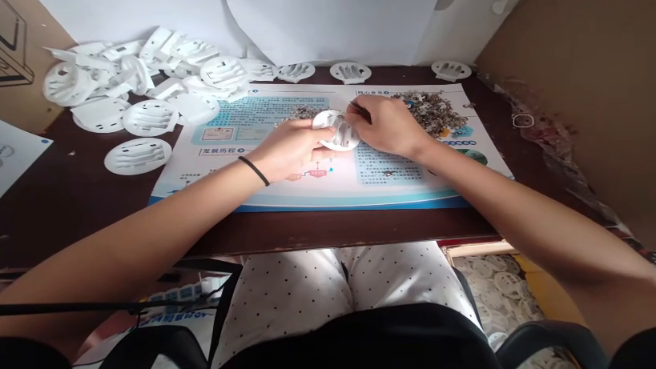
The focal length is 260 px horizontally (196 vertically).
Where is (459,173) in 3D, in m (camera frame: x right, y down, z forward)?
(0.131, -0.015, 0.249)

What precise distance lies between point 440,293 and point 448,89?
0.426 meters

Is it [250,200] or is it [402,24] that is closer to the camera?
[250,200]

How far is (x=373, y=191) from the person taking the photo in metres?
0.289

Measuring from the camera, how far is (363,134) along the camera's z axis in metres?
0.284

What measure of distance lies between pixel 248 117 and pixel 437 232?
315 mm

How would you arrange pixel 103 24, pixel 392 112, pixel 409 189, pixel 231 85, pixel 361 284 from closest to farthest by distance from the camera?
1. pixel 392 112
2. pixel 409 189
3. pixel 231 85
4. pixel 361 284
5. pixel 103 24

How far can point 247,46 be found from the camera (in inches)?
15.29

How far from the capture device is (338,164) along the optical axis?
31.8cm

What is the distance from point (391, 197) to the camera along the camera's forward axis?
0.927ft

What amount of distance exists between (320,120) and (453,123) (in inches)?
8.02

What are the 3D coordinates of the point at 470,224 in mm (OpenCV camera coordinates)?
(160, 59, 286)

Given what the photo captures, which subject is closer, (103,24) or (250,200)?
(250,200)

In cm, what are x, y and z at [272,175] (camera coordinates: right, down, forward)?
(-5.5, -1.3, 26.0)

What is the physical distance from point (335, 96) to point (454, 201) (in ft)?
0.886

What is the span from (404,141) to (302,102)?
0.201 meters

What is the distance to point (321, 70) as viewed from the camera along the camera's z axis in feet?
1.407

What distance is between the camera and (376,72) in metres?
0.428

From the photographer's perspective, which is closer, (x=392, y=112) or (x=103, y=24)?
(x=392, y=112)

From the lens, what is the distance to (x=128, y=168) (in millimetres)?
299

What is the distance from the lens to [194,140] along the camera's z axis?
33.6 centimetres

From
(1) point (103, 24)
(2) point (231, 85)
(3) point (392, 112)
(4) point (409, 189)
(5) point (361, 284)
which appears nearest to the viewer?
(3) point (392, 112)

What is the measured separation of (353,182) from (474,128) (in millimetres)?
216
